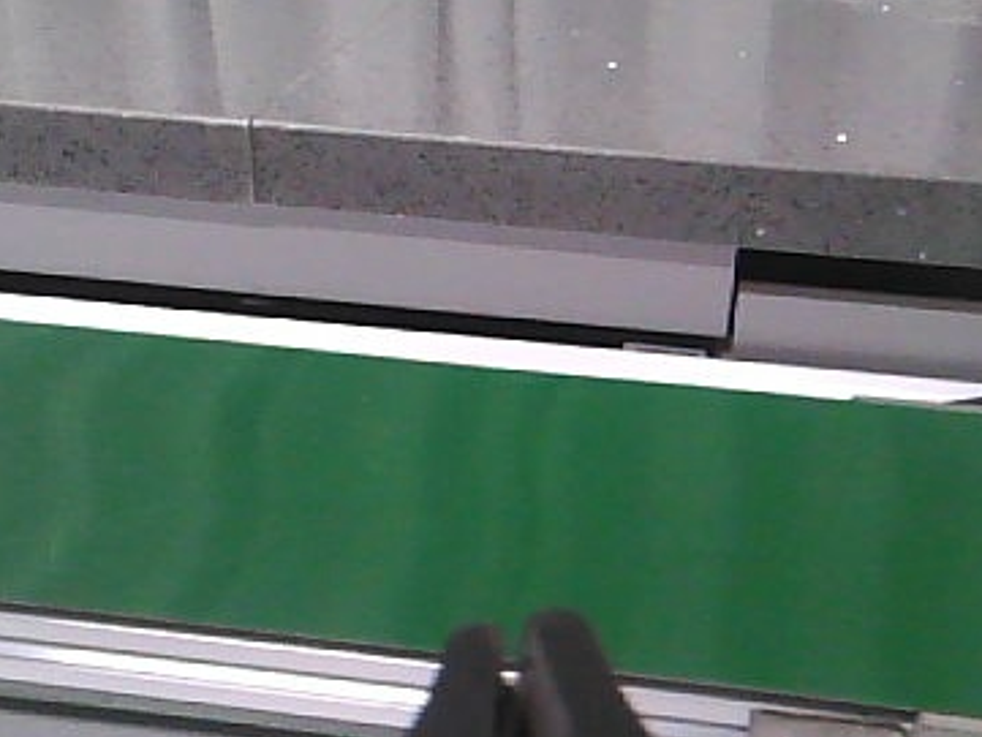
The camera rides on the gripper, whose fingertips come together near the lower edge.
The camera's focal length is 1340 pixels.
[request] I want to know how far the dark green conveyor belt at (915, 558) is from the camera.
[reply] Approx. 13.8 in
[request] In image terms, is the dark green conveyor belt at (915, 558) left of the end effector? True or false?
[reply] False
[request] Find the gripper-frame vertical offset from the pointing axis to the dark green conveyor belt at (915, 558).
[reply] Down by 4.0 in
